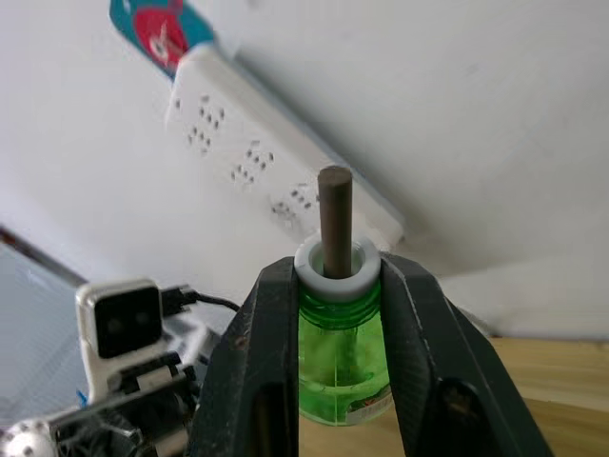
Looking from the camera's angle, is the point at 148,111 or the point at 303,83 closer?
the point at 303,83

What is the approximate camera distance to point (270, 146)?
228 millimetres

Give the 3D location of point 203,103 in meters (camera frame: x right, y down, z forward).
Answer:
(-0.066, -0.079, 0.227)

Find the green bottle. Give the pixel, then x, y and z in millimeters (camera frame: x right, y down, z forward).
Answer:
(344, 367), at (9, 36, 97)

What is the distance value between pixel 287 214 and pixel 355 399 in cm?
18.3

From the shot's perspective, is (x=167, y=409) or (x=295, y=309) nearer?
(x=295, y=309)

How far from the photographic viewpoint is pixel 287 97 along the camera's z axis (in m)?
0.239

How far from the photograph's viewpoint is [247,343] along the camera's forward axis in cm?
6.7

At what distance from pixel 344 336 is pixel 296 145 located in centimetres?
15.2

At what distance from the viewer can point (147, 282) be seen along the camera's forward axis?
228 millimetres

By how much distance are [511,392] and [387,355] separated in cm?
3.1

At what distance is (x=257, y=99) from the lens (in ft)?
0.715

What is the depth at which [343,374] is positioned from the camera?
98mm

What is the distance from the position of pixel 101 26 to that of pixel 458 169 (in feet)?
0.876

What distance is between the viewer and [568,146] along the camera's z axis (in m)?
0.184

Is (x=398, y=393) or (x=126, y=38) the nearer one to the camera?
(x=398, y=393)

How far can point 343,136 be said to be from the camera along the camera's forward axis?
0.245 metres

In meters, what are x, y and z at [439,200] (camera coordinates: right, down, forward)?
(0.088, -0.021, 0.251)
